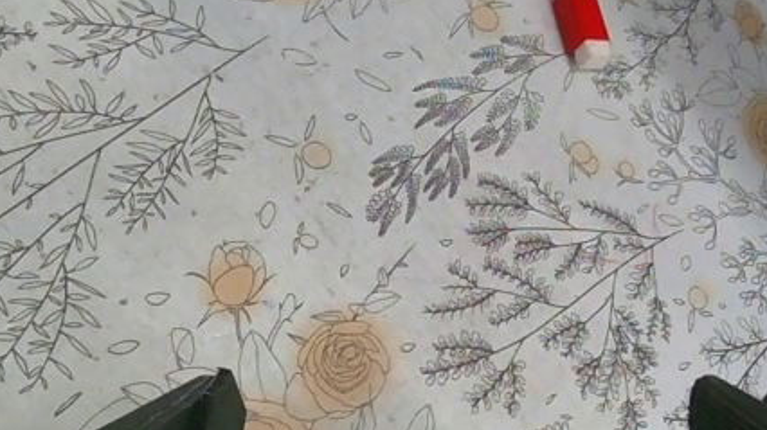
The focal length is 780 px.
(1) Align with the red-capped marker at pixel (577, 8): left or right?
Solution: Right, I think.
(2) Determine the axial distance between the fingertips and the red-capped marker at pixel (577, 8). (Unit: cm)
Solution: Estimated 18.5 centimeters.
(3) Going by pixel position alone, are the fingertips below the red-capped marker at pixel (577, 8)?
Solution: Yes.
